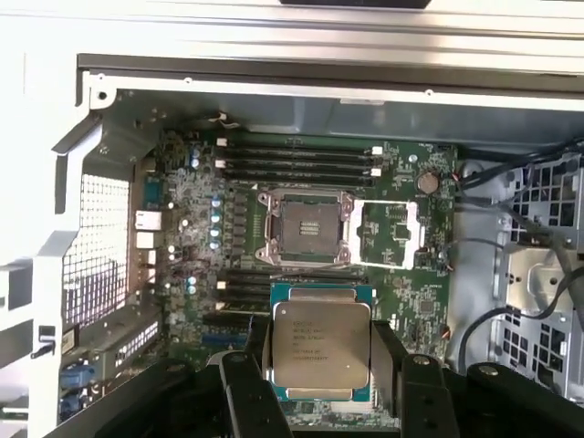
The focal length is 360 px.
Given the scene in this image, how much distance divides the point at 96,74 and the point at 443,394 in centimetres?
22.9

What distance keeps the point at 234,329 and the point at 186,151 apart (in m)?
0.18

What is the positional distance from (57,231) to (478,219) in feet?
1.22

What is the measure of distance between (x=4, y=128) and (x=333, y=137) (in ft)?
1.14

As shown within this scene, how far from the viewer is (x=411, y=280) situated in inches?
14.19

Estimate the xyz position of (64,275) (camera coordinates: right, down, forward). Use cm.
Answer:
(-13.6, 3.1, 21.2)

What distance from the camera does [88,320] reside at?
0.833 ft

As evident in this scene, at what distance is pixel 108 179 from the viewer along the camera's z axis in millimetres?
282

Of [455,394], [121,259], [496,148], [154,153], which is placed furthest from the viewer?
[496,148]

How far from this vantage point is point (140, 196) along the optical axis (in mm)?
336

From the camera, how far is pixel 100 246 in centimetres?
27.5

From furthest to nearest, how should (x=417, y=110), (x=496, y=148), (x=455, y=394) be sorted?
(x=496, y=148)
(x=417, y=110)
(x=455, y=394)

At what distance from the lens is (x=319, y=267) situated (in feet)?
1.17

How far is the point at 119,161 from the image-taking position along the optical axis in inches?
10.91

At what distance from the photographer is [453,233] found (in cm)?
37.4

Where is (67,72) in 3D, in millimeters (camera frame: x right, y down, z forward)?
(-130, -87, 205)

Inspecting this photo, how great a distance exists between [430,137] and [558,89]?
0.447 ft

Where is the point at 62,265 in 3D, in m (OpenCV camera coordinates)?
(-0.135, 0.024, 0.209)

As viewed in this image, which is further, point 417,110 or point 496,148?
point 496,148

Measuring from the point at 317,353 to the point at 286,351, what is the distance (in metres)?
0.01

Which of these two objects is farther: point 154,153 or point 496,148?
point 496,148

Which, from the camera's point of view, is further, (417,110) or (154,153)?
(154,153)

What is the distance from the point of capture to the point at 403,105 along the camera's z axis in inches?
9.72
